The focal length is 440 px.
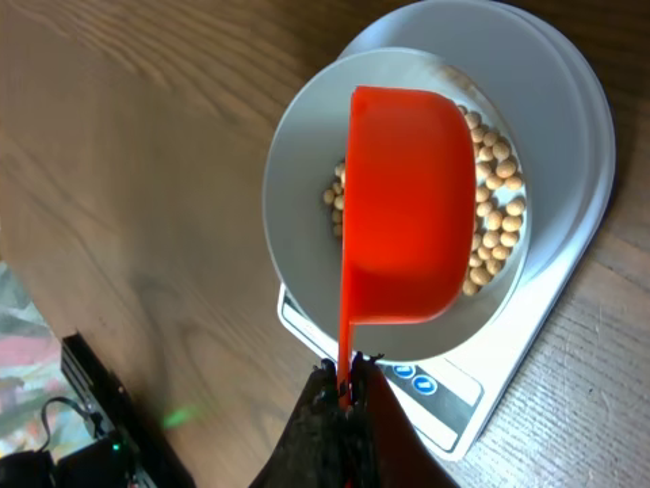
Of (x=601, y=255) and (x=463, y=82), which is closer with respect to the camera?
(x=463, y=82)

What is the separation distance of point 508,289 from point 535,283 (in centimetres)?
5.5

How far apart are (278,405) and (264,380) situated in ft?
0.076

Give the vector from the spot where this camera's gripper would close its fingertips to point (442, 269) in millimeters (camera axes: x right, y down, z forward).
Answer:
(26, -28, 8)

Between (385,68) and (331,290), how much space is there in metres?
0.101

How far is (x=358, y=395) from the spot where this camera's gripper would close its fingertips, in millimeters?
18

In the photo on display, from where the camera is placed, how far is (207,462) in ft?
1.449

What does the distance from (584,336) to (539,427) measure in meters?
0.055

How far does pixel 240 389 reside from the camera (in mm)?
386

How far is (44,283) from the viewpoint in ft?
2.258

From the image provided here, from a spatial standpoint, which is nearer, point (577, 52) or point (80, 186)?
point (577, 52)

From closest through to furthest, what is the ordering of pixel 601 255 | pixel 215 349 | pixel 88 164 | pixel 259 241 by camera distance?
pixel 601 255 < pixel 259 241 < pixel 215 349 < pixel 88 164

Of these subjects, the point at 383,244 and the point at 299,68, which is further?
the point at 299,68

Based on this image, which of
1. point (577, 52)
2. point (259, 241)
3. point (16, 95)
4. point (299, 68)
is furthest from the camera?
point (16, 95)

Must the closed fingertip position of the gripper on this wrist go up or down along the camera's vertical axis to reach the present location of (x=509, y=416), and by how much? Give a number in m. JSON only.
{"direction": "down", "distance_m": 0.057}

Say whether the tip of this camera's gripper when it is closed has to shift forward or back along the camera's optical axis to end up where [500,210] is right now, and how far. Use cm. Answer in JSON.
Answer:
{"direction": "forward", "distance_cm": 8.0}

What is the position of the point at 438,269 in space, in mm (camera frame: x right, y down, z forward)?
(27, 6, 103)

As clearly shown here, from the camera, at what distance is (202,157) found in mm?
373

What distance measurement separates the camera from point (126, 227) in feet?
1.572

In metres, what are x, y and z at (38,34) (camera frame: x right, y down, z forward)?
(-0.368, -0.269, 0.564)

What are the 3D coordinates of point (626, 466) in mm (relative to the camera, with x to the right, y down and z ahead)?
(138, 102, 197)

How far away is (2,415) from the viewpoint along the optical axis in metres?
1.010

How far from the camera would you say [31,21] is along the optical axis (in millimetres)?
571

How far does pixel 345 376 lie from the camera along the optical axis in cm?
8.8

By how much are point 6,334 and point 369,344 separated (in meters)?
1.023

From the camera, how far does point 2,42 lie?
0.655 meters

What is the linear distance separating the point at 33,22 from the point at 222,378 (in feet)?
1.725
